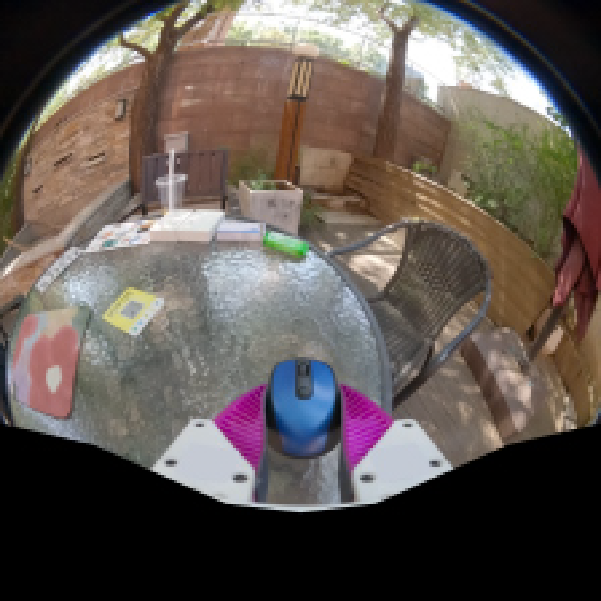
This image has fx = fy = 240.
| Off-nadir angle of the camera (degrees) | 49° |
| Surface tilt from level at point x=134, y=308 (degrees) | 0° |
